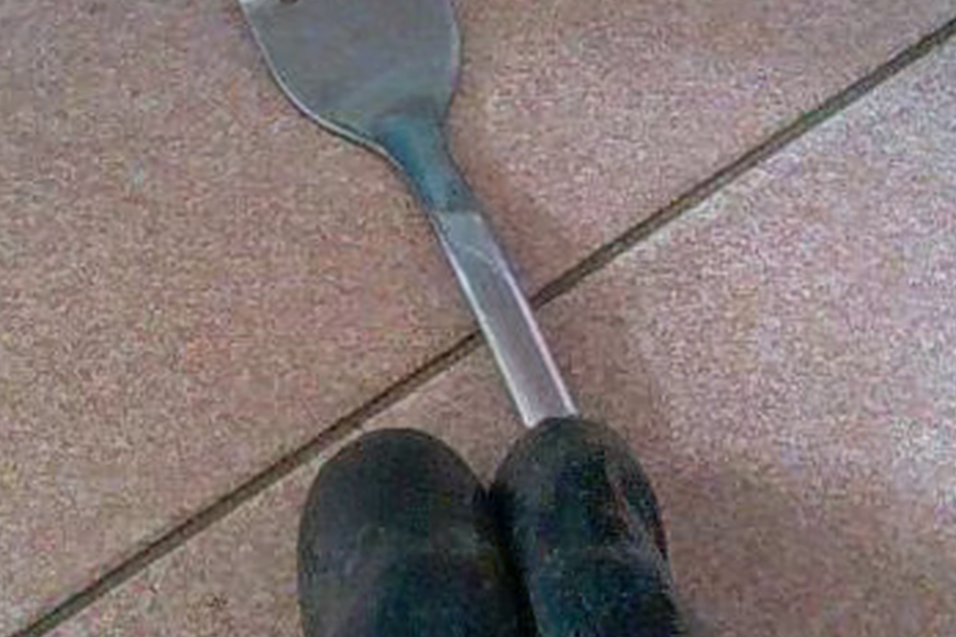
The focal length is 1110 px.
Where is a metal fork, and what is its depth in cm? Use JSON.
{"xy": [361, 48], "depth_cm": 12.3}
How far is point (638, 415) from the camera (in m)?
0.112
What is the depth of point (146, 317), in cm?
11.4
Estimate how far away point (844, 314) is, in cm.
11.6
